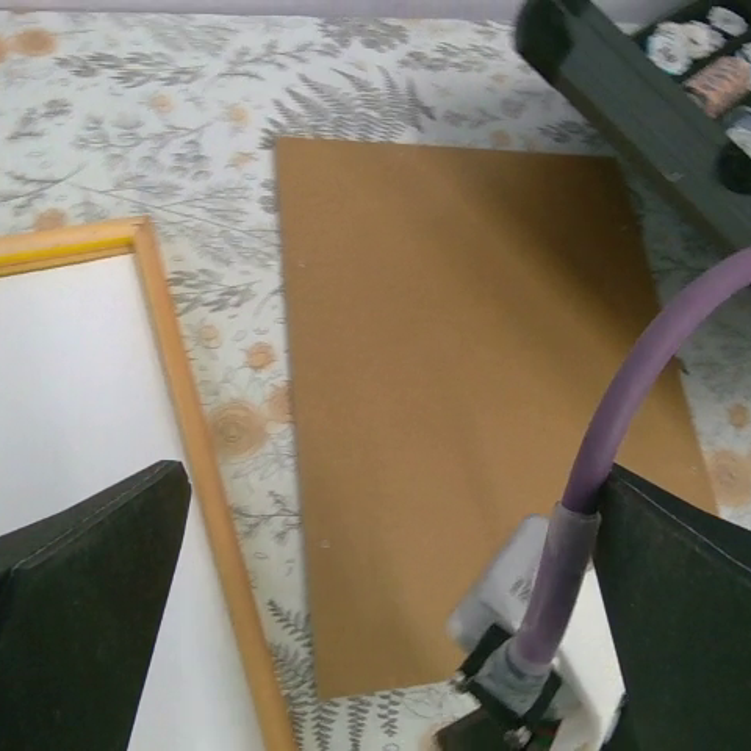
Checking alignment with the thin brown rectangular backing board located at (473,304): does the arm go left or right?
A: right
B: left
A
Report the distance the thin brown rectangular backing board lies ahead of the fingertips along the gripper's heading.
A: 193 mm
B: 294 mm
B
